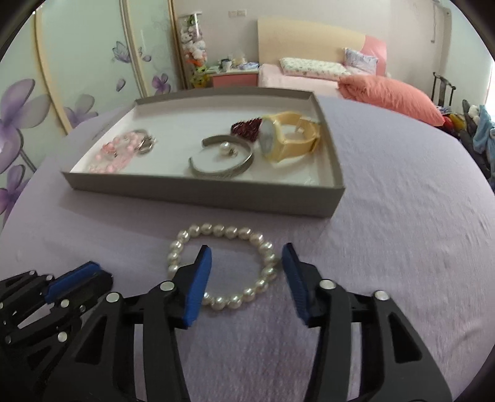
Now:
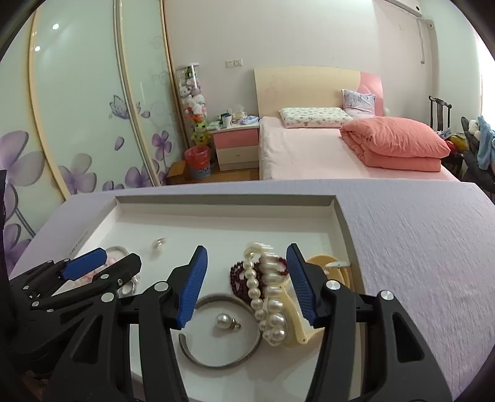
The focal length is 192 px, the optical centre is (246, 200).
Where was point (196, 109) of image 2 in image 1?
[197, 54]
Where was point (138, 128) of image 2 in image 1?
[139, 70]
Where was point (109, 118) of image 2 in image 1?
[111, 62]
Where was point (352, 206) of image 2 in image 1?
[329, 109]
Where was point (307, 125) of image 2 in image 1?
[306, 74]
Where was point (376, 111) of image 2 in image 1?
[377, 73]
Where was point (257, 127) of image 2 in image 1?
[257, 73]
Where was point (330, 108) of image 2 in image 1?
[330, 63]
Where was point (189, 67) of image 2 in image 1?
[191, 15]
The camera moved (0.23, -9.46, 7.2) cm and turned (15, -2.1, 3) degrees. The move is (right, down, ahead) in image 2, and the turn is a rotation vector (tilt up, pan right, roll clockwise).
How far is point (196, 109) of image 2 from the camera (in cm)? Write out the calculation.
In image 1: (197, 54)
Lens distortion: too large to triangulate
Depth ≈ 174.7 cm
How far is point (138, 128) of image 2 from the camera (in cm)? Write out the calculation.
In image 1: (139, 70)
Lens distortion: too large to triangulate
Depth ≈ 121.1 cm
